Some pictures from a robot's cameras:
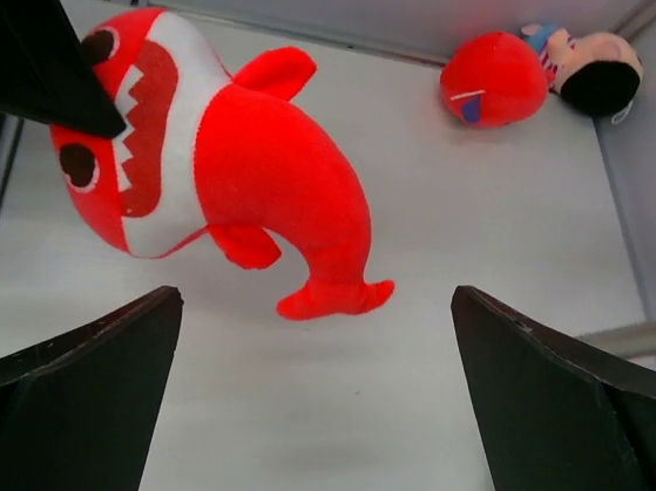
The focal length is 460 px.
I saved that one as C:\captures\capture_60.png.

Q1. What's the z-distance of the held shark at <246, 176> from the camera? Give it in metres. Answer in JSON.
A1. {"value_m": 0.229}

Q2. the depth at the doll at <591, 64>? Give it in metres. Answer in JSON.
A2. {"value_m": 0.586}

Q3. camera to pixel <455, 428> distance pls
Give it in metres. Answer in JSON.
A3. {"value_m": 0.442}

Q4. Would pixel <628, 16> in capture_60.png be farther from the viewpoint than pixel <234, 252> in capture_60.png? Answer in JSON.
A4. {"value": true}

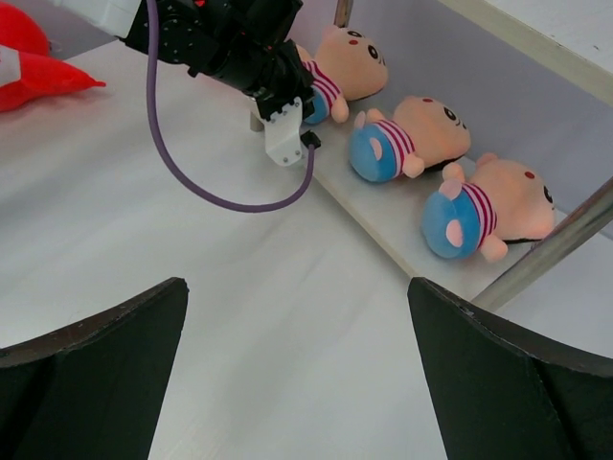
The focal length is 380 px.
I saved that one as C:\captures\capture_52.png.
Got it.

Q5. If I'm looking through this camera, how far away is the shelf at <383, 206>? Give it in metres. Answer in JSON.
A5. {"value_m": 0.518}

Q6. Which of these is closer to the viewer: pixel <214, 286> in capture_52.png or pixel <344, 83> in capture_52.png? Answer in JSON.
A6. {"value": "pixel <214, 286> in capture_52.png"}

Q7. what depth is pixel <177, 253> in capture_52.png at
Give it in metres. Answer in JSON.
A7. {"value_m": 0.504}

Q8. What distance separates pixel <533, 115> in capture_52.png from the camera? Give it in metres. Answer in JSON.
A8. {"value_m": 0.614}

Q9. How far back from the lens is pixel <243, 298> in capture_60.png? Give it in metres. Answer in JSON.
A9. {"value_m": 0.430}

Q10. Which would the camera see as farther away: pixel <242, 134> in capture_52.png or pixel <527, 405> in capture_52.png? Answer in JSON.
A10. {"value": "pixel <242, 134> in capture_52.png"}

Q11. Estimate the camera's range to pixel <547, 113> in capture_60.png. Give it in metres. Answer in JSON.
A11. {"value_m": 0.639}

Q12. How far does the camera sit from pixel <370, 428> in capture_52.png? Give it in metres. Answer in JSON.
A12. {"value_m": 0.414}

